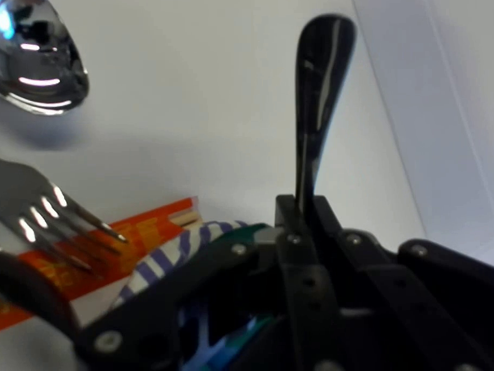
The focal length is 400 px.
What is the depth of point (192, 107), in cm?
24.0
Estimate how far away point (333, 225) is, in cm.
14.0
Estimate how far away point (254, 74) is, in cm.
27.4
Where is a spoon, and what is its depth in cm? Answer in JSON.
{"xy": [323, 74], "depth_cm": 13.8}
